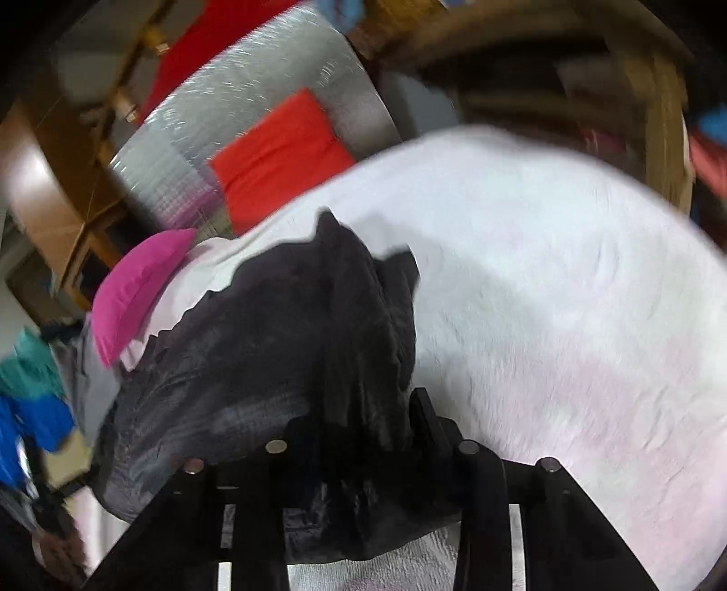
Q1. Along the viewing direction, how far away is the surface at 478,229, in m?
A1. 0.225 m.

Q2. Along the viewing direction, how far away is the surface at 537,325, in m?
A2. 0.146 m.

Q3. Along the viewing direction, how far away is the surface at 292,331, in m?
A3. 0.164 m.

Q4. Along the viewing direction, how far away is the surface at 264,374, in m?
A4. 0.146 m.

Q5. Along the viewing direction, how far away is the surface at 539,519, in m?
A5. 0.051 m.

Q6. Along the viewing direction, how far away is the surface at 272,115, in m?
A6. 0.652 m.

